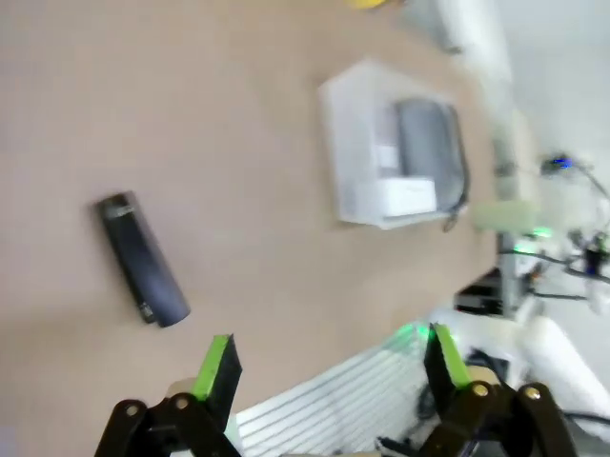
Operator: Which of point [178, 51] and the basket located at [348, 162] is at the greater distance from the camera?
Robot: the basket located at [348, 162]
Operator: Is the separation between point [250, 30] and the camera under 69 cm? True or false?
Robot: true
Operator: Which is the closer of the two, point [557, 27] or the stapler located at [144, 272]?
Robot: the stapler located at [144, 272]
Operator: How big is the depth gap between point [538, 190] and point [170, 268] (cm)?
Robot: 174.0 cm
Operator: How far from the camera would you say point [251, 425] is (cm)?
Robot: 53.8 cm
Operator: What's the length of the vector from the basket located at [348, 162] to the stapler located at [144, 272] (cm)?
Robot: 29.5 cm
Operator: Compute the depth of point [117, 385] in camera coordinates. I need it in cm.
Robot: 27.4 cm
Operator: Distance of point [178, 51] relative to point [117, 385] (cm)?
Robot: 33.6 cm
